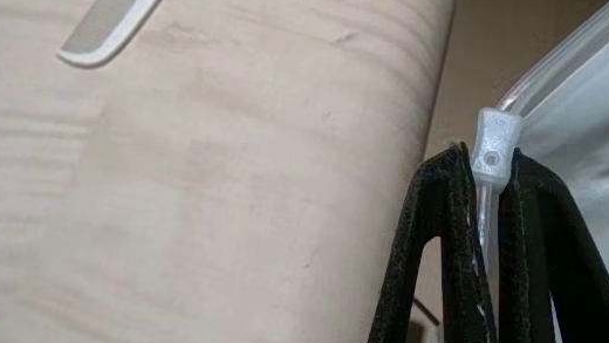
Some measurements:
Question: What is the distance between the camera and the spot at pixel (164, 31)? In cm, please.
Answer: 35.8 cm

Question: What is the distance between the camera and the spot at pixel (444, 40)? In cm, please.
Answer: 38.6 cm

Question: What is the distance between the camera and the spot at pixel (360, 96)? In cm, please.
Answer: 33.9 cm

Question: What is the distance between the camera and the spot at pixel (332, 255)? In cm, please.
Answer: 30.2 cm

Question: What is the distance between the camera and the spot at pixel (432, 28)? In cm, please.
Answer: 37.3 cm

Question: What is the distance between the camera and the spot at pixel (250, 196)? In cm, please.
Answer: 31.3 cm

